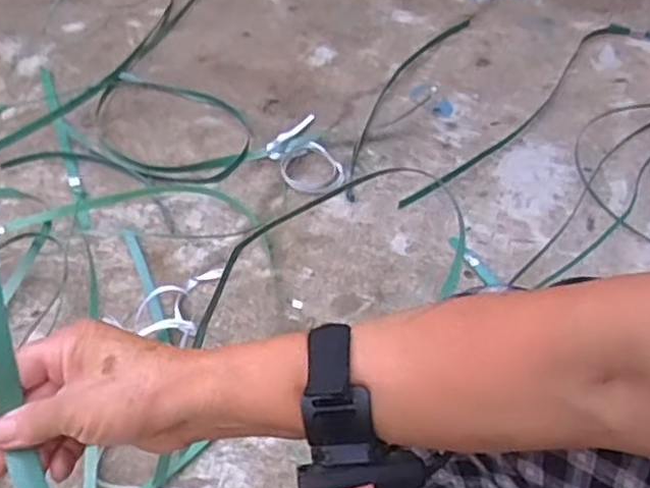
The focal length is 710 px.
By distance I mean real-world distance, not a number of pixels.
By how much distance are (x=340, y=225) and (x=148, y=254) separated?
0.30m

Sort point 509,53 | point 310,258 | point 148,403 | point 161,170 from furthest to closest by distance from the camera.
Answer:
point 509,53, point 161,170, point 310,258, point 148,403

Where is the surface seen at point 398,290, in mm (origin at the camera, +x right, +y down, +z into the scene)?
(106, 67, 1025)

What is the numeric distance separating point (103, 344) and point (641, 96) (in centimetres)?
111.5

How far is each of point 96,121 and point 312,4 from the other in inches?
20.67

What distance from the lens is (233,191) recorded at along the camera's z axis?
3.782ft

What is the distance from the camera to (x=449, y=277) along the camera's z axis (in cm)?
103.5

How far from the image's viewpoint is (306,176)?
1.16 metres

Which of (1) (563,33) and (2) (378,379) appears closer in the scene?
(2) (378,379)

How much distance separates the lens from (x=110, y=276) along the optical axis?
1.06m

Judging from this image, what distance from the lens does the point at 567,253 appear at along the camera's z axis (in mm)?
1042

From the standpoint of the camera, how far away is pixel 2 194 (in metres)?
1.15

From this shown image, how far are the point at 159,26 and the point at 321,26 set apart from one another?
338 millimetres

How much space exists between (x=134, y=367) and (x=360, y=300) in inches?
26.46

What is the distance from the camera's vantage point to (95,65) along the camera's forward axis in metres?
1.36

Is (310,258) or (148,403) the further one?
(310,258)

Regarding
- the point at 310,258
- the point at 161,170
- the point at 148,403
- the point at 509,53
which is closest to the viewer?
the point at 148,403

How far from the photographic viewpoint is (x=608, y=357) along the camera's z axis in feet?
1.10

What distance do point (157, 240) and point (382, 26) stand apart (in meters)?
0.66

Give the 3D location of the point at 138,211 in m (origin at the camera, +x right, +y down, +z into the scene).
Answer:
(-0.303, -0.054, 1.139)

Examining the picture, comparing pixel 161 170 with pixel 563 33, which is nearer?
pixel 161 170

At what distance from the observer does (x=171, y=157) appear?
4.033 ft

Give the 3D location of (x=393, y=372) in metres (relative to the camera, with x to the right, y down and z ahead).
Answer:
(0.035, 0.064, 0.358)
